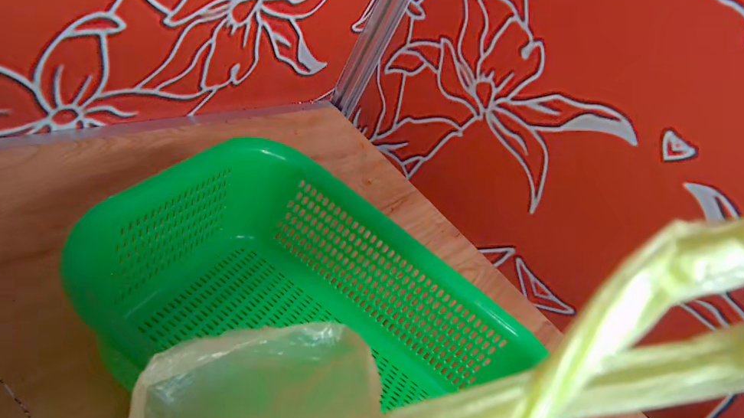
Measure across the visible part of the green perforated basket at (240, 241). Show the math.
True span ~ 33.6 cm
Edge pixels: (63, 252), (475, 287)
Apparent span = sqrt((475 - 63)**2 + (287 - 252)**2) = 413 px
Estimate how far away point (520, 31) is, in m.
0.710
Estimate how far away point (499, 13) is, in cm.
72.2
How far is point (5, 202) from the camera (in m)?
0.427
